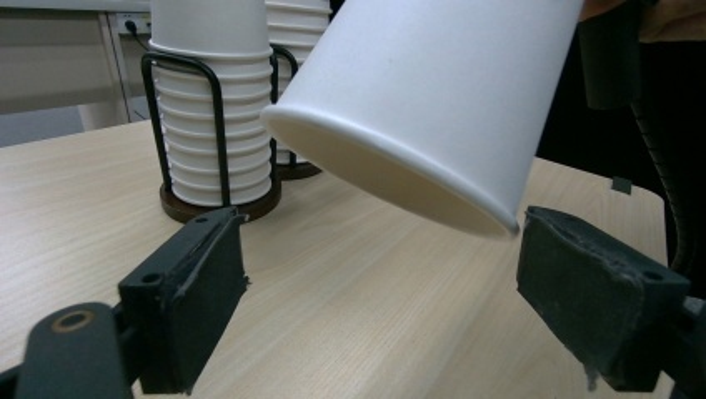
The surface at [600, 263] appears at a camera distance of 71mm.
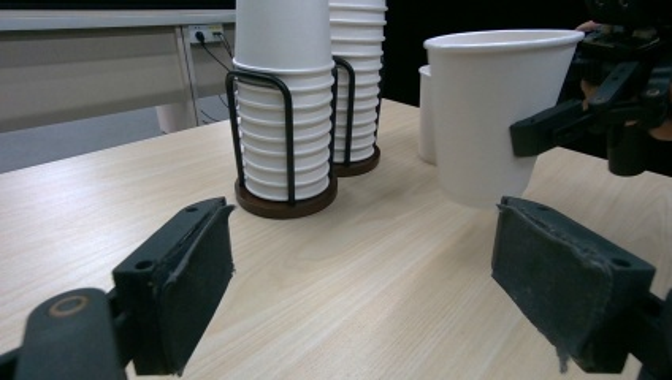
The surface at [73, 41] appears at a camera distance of 1159mm.
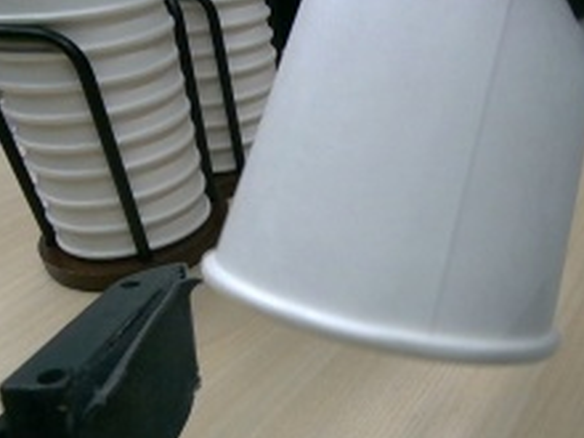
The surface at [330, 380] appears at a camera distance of 227mm.
